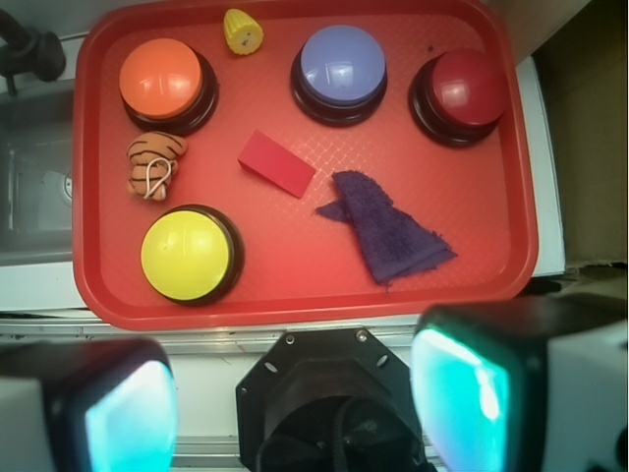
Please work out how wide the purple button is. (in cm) 7.6 cm.
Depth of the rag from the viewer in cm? 28.9 cm.
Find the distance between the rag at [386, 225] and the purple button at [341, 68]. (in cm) 14.1 cm.
